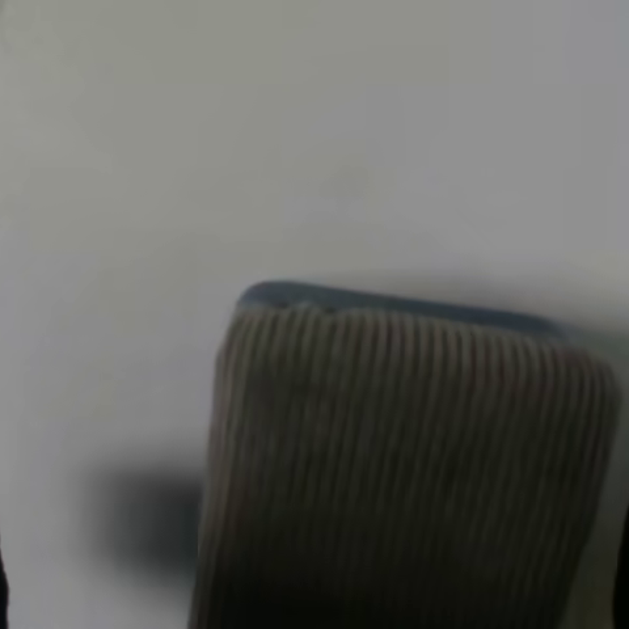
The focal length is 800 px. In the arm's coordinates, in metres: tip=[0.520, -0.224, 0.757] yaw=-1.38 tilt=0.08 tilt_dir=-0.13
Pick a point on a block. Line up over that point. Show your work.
Block: pixel (406, 459)
Going straight down, the gripper lands at: (301, 514)
Error right in the picture ≈ 0.013 m
Error up in the picture ≈ 0.014 m
Picture right, in the arm's axes = (cos(yaw), sin(yaw)) = (cos(-1.38), sin(-1.38)) = (0.190, -0.982)
Picture up, in the arm's axes = (-sin(yaw), cos(yaw)) = (0.982, 0.190)
Move = error right · picture right + error up · picture up = 0.013 · (0.190, -0.982) + 0.014 · (0.982, 0.190) = (0.016, -0.010) m
Goal = tip + move = (0.520, -0.224) + (0.016, -0.010) = (0.536, -0.234) m
Distance to move = √(0.016² + (-0.010)²) = 0.019 m
Already lined up (within 0.02 m)? 0.019 < 0.02, so yes
